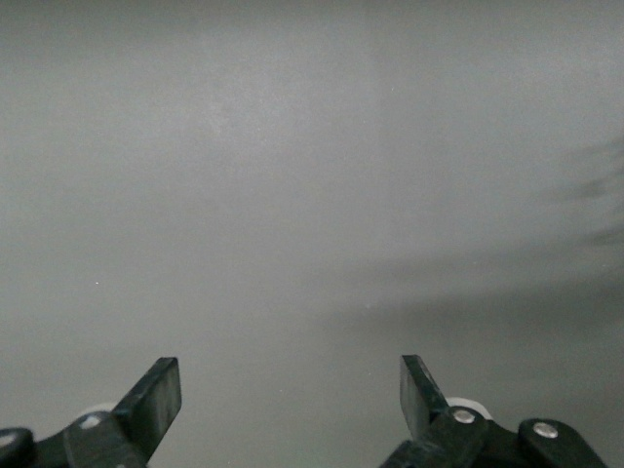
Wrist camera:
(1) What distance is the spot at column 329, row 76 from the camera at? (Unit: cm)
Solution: 48.7
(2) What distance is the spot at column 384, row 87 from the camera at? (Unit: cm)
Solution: 48.6
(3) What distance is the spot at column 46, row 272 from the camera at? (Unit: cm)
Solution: 54.9
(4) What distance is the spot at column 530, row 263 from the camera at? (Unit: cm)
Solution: 51.6
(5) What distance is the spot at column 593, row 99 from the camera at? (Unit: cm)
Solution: 47.7
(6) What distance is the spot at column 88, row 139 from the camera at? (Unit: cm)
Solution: 51.3
